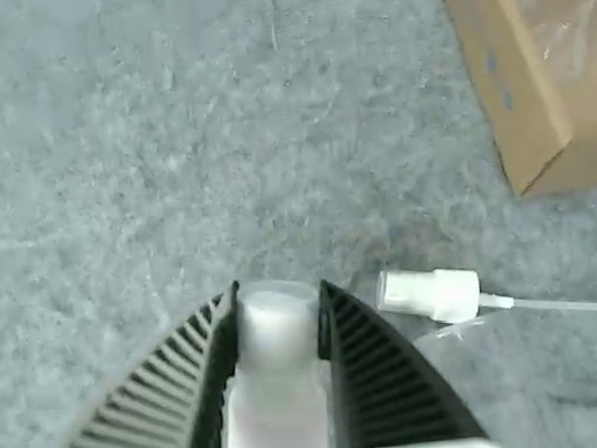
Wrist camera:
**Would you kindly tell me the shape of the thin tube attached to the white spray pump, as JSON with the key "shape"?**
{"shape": "long thin cylinder"}

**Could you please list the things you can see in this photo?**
I can see a cardboard box, a white spray pump with a thin tube, a whitish object between two dark ribbed gripper fingers, and some clear plastic on a mottled grey surface.

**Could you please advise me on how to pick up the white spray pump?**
Please grip it gently by its sturdy white head rather than by the thin tube, which could bend.

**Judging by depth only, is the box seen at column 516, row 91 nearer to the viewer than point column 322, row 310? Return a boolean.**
false

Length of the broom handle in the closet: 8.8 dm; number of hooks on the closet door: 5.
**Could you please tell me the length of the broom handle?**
It is 8.8 dm.

